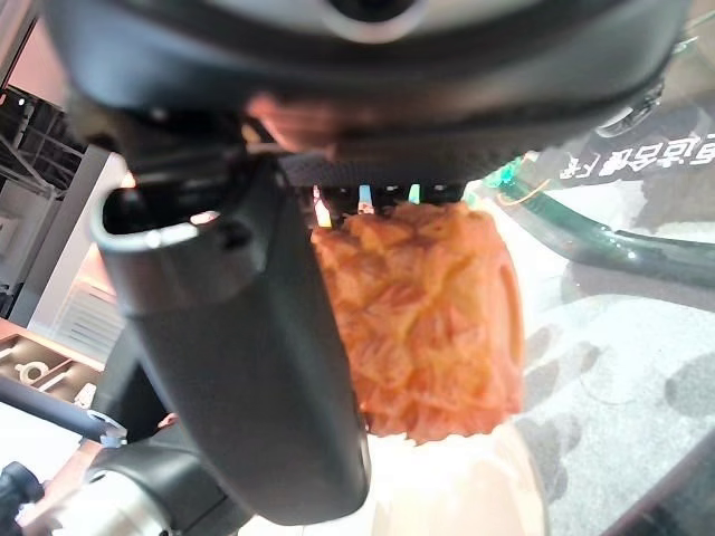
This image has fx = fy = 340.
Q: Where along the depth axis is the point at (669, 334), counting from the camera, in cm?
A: That's 22.8 cm.
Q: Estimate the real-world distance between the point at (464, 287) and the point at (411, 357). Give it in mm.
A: 22 mm
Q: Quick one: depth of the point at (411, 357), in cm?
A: The camera is 8.5 cm from the point at (411, 357).
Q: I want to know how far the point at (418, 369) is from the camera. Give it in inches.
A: The camera is 3.4 in from the point at (418, 369).
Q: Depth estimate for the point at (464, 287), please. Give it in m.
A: Maybe 0.084 m.
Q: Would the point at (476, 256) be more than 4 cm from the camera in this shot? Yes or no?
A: Yes
